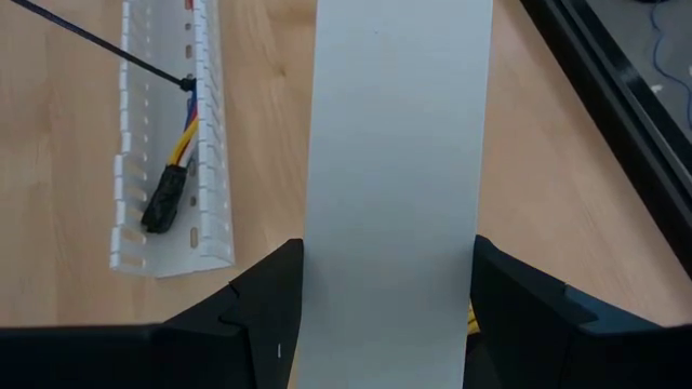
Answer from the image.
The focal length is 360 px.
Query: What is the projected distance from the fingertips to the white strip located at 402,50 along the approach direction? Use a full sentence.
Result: Counting only the direction the gripper points, the white strip located at 402,50 is ahead of the jaw tips by 1.7 cm.
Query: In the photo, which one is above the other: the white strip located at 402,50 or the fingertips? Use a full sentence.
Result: In the photo, the white strip located at 402,50 is above the fingertips.
